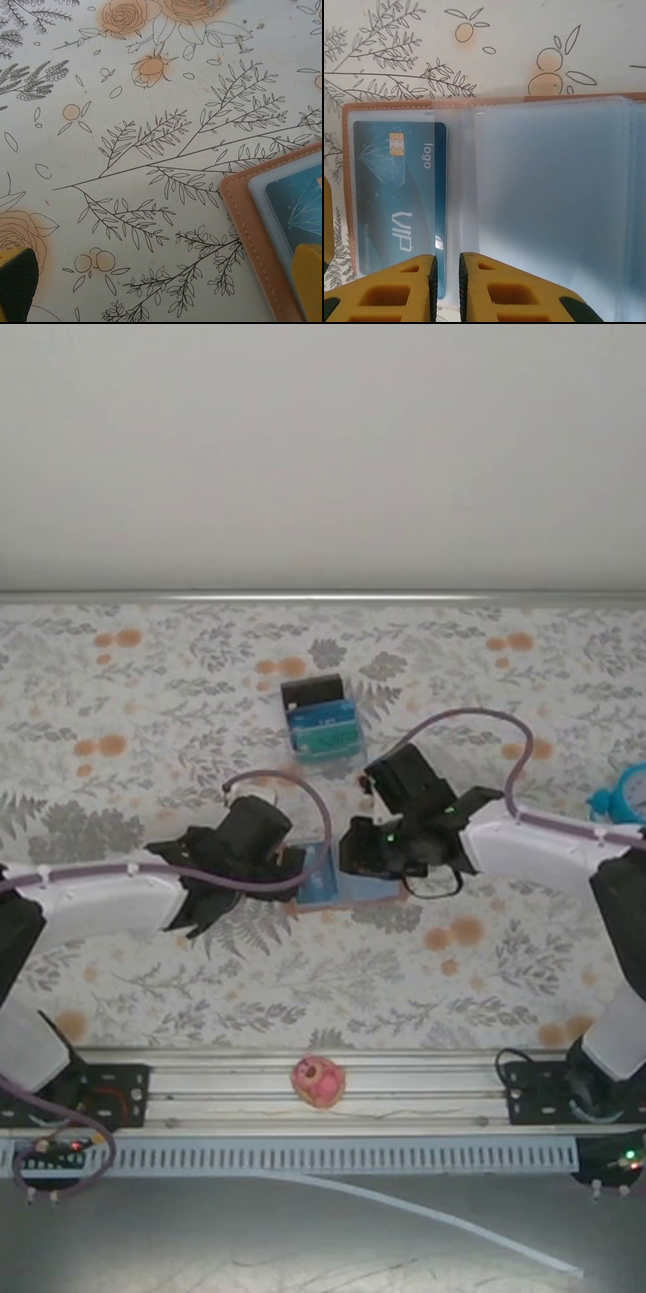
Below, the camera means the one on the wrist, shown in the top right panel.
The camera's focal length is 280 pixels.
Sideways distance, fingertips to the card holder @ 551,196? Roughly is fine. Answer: 0.04 metres to the right.
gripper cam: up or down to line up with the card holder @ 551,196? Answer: Up.
